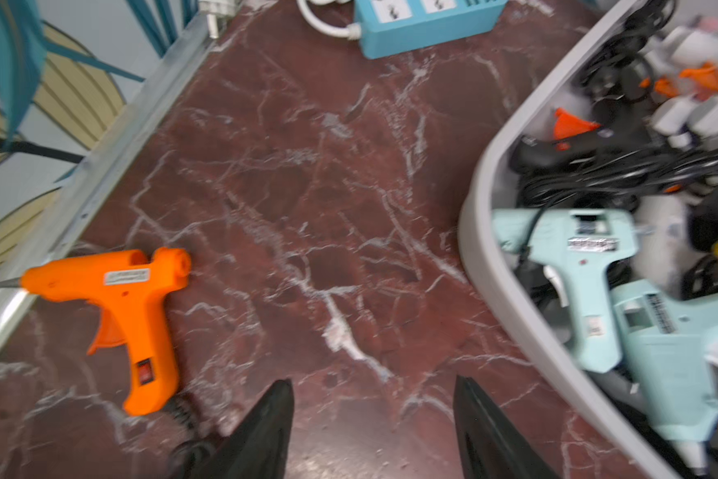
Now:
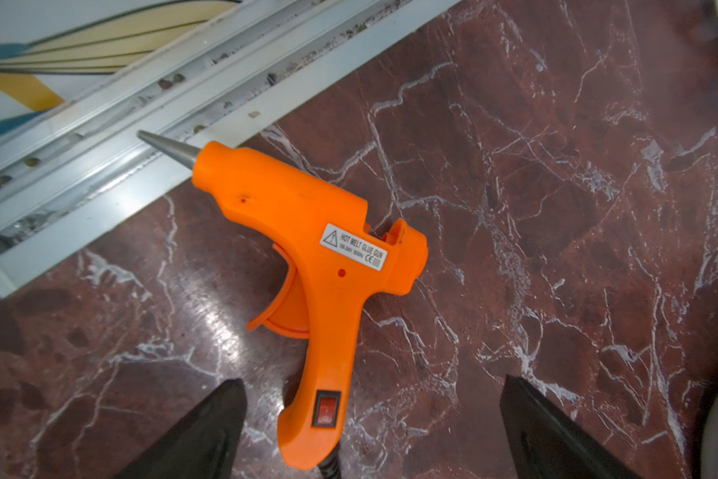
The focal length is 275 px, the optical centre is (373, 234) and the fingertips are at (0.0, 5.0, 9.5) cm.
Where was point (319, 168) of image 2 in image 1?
[114, 247]
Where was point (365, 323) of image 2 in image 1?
[177, 317]
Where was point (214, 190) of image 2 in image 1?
[37, 290]
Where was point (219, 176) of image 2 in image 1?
[37, 282]
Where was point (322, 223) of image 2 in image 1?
[102, 274]
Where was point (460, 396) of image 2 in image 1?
[265, 329]
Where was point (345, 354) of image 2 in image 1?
[144, 335]
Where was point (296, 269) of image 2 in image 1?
[101, 306]
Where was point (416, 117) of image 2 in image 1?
[160, 189]
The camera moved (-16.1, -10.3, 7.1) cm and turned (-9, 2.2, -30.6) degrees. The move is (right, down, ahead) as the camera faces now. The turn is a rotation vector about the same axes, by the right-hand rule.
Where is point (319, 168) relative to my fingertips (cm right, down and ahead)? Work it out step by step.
Same point in image 1: (114, 247)
Lens distortion: small
Corrected for the turn = (114, 247) rotated by (9, -2.2, 30.6) degrees = (125, 57)
Parallax in x = 125 - 319 = -194 px
Pixels from centre = 125 - 373 = -248 px
Depth = (focal length * move right - pixels from centre * move ahead) / parallax = (275 * (-16.1) - (-248) * 7.1) / (-194) = (-4427.5 - (-1760.8)) / (-194) = -2666.7 / (-194) = 13.7 cm
Right of the camera ~ -2.7 cm
Down from the camera ~ -3.1 cm
From the fingertips = (right, down, depth) - fingertips = (-2.7, -3.1, 13.7) - (0.0, 5.0, 9.5) = (-2.7, -8.1, 4.2) cm
Would closing now pinch that exact spot? no
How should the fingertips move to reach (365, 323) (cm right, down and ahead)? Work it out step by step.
Same point in image 1: (177, 317)
Lens distortion: small
Corrected for the turn = (177, 317) rotated by (9, -2.2, 30.6) degrees = (158, 160)
Parallax in x = 158 - 365 = -207 px
Pixels from centre = 158 - 373 = -215 px
Depth = (focal length * move right - pixels from centre * move ahead) / parallax = (275 * (-16.1) - (-215) * 7.1) / (-207) = (-4427.5 - (-1526.5)) / (-207) = -2901 / (-207) = 14.0 cm
Right of the camera ~ -0.4 cm
Down from the camera ~ 4.2 cm
From the fingertips = (right, down, depth) - fingertips = (-0.4, 4.2, 14.0) - (0.0, 5.0, 9.5) = (-0.4, -0.8, 4.5) cm
Would closing now pinch that exact spot? no
